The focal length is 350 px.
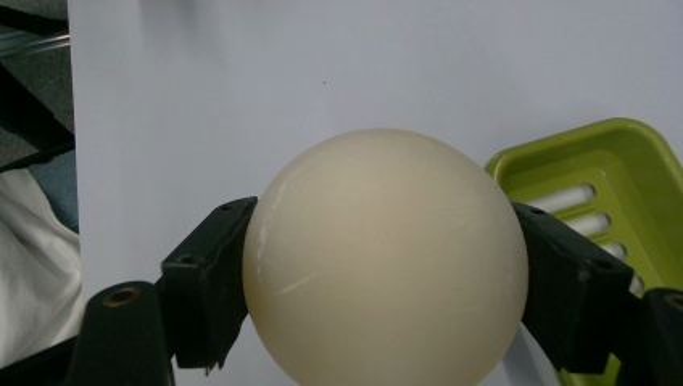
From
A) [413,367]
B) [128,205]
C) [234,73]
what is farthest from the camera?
[234,73]

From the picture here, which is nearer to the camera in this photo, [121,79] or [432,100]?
[432,100]

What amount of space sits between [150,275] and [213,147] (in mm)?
86

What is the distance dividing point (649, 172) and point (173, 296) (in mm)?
221

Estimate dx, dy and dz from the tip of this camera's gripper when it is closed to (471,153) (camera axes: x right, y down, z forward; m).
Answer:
(0.070, -0.033, 0.099)

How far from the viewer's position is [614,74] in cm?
21.9

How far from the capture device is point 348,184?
7.5 centimetres

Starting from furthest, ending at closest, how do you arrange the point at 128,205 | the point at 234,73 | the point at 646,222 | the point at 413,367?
the point at 234,73, the point at 128,205, the point at 646,222, the point at 413,367

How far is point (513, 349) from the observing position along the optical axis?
18.0 cm

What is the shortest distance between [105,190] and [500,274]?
0.235m

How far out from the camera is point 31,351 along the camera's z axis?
0.873 ft

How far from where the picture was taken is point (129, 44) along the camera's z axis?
0.252 meters

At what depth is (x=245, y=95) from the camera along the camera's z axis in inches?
9.20

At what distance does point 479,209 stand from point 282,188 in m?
0.043

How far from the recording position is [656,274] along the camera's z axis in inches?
7.13

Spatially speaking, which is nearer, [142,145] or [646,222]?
[646,222]

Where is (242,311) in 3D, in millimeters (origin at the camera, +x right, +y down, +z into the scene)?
(-23, 28, 82)

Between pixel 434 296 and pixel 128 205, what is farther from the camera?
pixel 128 205

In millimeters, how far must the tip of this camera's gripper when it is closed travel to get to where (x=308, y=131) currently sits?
124

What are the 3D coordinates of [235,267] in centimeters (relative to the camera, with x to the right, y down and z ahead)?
(-2.3, 1.6, 7.8)

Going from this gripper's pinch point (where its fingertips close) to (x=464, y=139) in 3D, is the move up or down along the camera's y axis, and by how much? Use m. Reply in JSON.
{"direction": "up", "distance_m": 0.042}

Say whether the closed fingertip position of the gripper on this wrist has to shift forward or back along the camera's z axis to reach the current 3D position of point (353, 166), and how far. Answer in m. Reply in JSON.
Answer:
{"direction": "back", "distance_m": 0.036}

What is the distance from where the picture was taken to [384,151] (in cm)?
7.8

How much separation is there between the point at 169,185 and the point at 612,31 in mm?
304

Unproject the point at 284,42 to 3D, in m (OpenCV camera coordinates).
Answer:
(-0.039, -0.106, 0.243)

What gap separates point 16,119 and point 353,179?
57.1 cm

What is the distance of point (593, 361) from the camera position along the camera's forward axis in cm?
6.7
